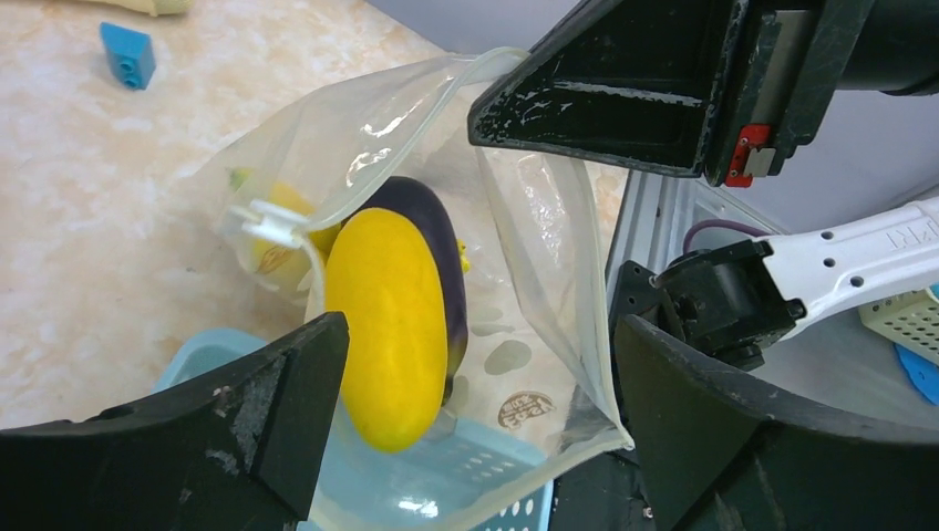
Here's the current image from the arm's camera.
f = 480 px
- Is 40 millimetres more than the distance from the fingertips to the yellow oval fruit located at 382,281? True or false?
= false
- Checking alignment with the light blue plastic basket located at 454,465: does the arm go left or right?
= left
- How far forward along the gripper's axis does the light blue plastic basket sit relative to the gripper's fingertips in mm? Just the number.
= 10
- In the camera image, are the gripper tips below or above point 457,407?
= above
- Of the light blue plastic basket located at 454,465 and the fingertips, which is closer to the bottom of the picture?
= the light blue plastic basket located at 454,465
